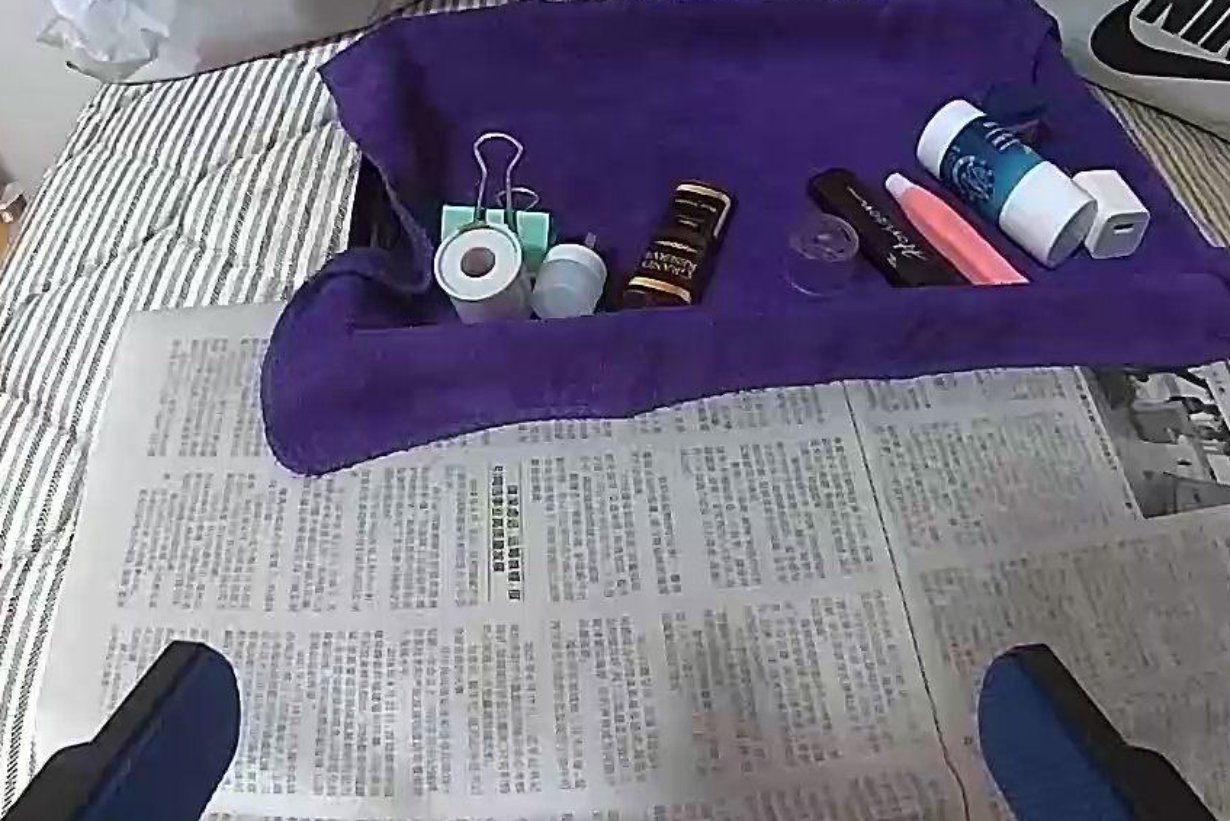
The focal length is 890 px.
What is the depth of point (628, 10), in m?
0.395
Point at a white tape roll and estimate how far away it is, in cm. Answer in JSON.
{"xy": [481, 269], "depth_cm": 29.7}
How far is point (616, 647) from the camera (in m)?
0.246
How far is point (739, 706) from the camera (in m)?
0.233
